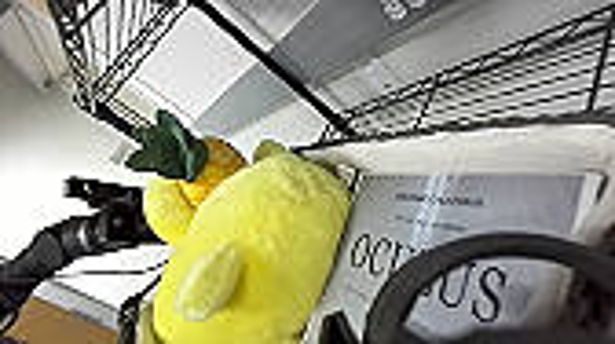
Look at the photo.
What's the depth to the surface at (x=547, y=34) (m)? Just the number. 0.457
